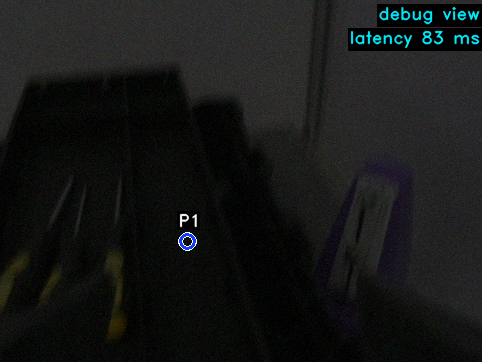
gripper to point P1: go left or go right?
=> left
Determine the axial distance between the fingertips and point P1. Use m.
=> about 0.095m
